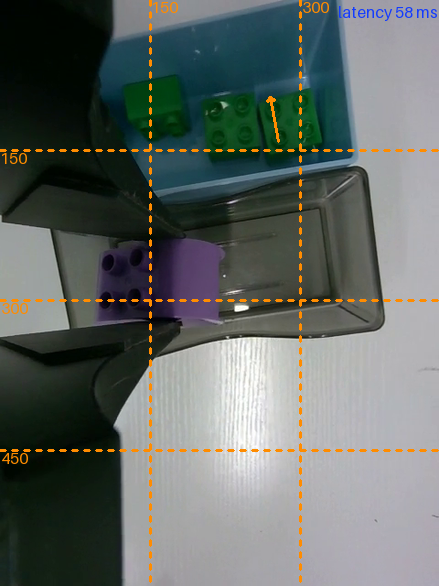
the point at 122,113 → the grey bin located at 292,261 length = 146 millimetres
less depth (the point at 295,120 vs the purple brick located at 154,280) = The purple brick located at 154,280
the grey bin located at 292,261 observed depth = 238 millimetres
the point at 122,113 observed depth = 228 millimetres
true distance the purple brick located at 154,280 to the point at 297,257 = 129 millimetres
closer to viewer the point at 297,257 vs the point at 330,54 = The point at 330,54
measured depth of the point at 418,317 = 236 millimetres
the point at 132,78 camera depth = 196 millimetres
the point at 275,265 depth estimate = 239 millimetres
